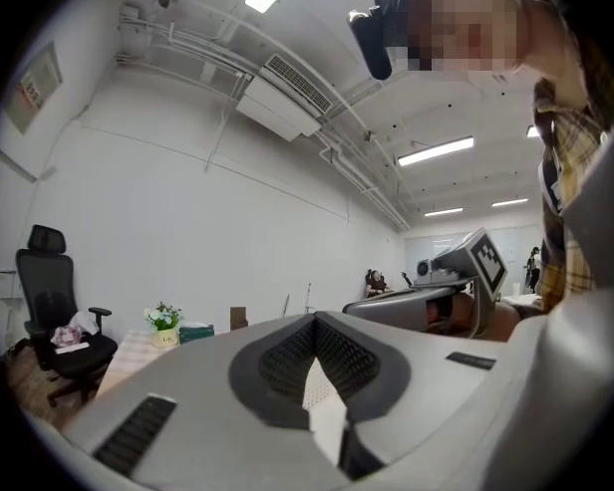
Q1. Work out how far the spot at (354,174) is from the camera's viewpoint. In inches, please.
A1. 92.7 in.

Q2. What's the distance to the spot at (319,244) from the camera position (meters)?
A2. 2.328 m.

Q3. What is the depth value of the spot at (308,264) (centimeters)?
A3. 215.6 cm.

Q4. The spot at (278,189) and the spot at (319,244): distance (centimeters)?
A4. 101.8 cm.

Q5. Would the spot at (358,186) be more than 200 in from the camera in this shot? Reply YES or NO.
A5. NO.

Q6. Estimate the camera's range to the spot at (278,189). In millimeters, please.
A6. 1871 mm.

